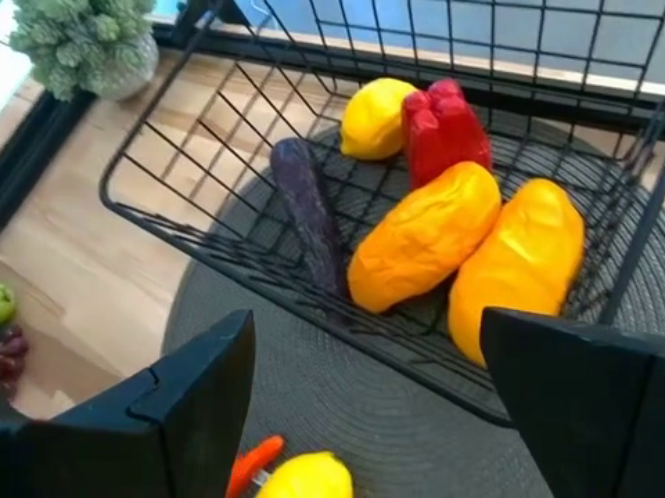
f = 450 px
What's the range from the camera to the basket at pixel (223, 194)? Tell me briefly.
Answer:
Looking through the camera, the basket at pixel (223, 194) is about 0.413 meters away.
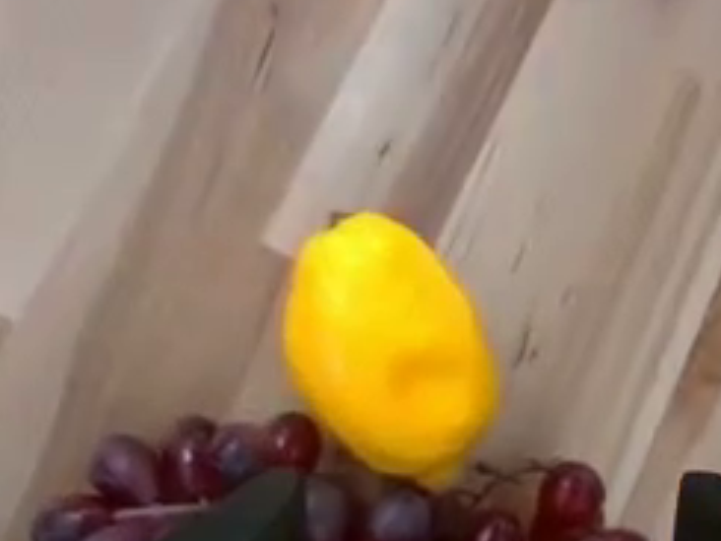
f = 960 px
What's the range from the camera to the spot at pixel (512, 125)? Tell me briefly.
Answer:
Looking through the camera, the spot at pixel (512, 125) is about 0.285 meters away.
